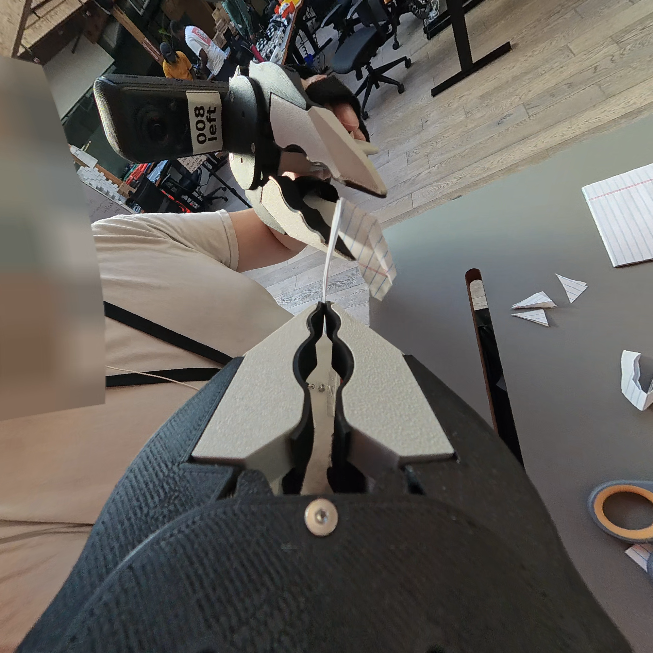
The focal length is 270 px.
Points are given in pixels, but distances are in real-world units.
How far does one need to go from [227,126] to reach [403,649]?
285 mm

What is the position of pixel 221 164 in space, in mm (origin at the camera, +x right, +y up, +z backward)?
(-1673, 2589, -4368)

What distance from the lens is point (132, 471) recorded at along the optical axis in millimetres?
62

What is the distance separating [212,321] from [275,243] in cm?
19.9

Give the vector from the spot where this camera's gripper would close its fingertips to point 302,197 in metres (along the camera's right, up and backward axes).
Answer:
(-0.016, 0.084, -0.053)

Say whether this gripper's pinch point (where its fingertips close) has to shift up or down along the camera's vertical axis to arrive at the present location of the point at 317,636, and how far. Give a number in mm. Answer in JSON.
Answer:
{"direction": "down", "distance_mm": 56}

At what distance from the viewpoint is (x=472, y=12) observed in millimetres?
2487

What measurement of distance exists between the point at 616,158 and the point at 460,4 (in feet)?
8.270

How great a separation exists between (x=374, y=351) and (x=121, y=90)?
20.6cm

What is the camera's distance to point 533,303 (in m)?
0.336

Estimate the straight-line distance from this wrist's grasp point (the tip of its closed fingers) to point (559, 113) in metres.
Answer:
2.261

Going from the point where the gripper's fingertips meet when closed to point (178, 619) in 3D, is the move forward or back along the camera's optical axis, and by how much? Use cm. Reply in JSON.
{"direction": "back", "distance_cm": 11.4}

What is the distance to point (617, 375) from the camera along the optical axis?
10.61 inches

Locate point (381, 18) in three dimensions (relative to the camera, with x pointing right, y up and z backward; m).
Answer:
(0.468, 2.636, -2.348)

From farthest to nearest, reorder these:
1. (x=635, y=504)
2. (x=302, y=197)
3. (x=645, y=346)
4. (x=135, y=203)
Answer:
1. (x=135, y=203)
2. (x=645, y=346)
3. (x=635, y=504)
4. (x=302, y=197)

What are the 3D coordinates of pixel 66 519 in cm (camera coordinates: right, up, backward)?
(-22.7, -16.8, -23.8)

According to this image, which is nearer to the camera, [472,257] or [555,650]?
[555,650]

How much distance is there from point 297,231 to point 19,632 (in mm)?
368

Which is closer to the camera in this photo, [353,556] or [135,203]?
[353,556]

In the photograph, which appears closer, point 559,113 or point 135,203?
point 559,113

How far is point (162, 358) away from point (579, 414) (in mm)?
445

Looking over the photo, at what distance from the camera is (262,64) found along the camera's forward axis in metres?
0.169

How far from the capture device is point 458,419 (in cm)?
7.3

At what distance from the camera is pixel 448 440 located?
0.067 m

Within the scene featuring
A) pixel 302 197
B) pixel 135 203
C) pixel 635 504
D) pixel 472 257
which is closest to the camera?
pixel 302 197

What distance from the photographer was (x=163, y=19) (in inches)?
196.55

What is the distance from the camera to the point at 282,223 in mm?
203
